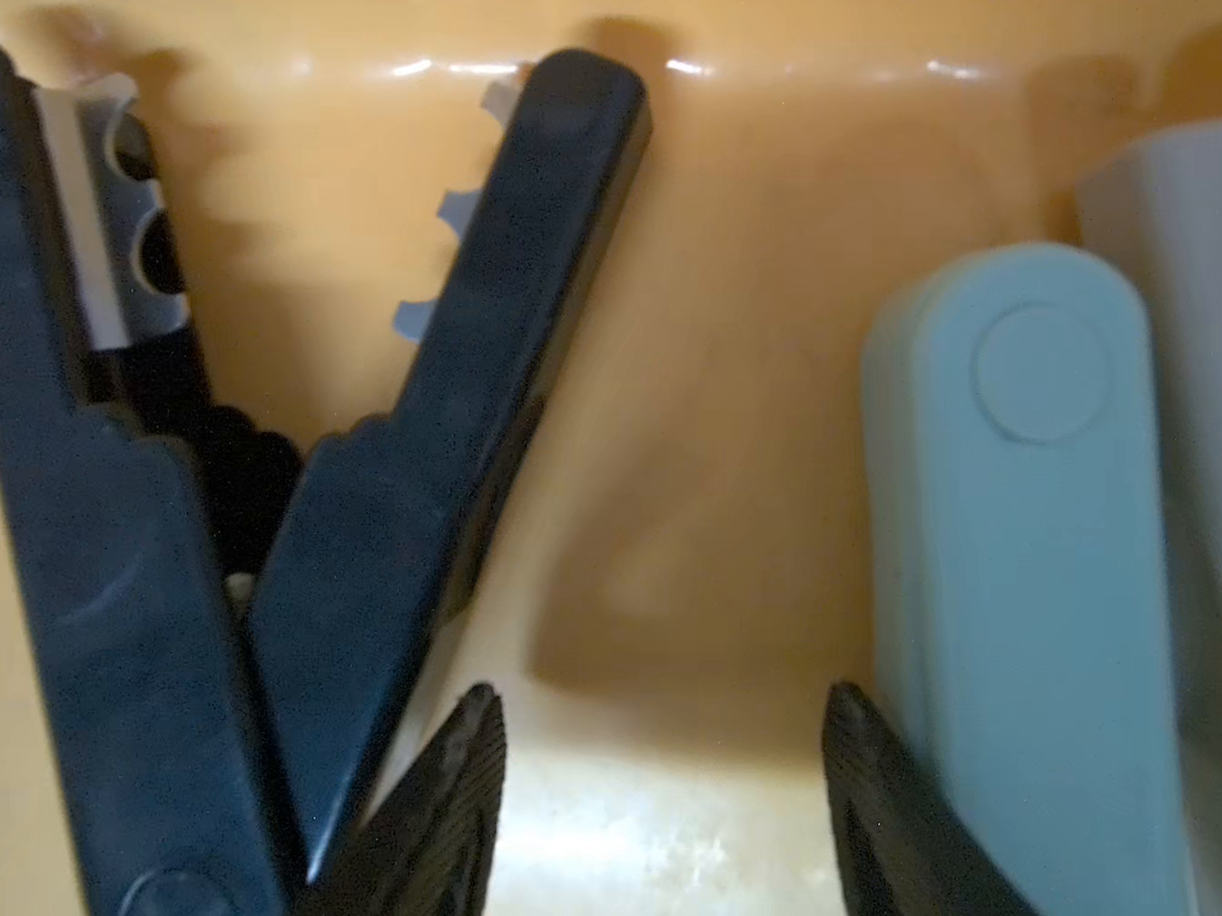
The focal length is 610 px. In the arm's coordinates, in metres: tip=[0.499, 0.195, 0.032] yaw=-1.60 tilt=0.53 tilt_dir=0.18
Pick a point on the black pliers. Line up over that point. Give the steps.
Black pliers: pixel (108, 535)
Going straight down, the gripper lands at: (676, 685)
Offset right in the picture ≈ -0.077 m
Offset up in the picture ≈ 0.027 m
Picture right, in the arm's axes = (cos(yaw), sin(yaw)) = (cos(-1.60), sin(-1.60)) = (-0.029, -1.000)
Picture up, in the arm's axes = (-sin(yaw), cos(yaw)) = (1.000, -0.029)
Move = offset right × picture right + offset up × picture up = -0.077 × (-0.029, -1.000) + 0.027 × (1.000, -0.029) = (0.029, 0.076) m
Goal = tip + move = (0.499, 0.195) + (0.029, 0.076) = (0.528, 0.271) m
Distance to move = √(0.029² + 0.076²) = 0.081 m
Lined up before moving (within 0.02 m)? 0.081 ≥ 0.02, so no
